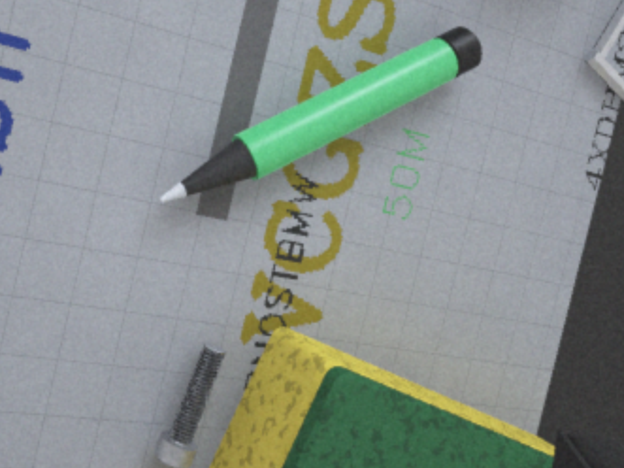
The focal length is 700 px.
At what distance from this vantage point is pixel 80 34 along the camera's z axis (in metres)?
0.142

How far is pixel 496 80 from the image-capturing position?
198 mm

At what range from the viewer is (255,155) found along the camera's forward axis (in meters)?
0.155

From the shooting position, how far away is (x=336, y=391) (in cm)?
15.0

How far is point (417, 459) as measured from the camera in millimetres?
164

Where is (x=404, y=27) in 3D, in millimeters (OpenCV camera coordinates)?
(23, -53, 180)

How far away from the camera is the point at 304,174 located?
175 millimetres

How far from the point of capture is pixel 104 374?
0.523 ft

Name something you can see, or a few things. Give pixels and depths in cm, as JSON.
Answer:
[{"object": "bolt", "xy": [189, 412], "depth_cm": 16.4}, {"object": "marker", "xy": [336, 112], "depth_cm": 16.3}]

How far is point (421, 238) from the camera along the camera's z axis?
19.5 cm
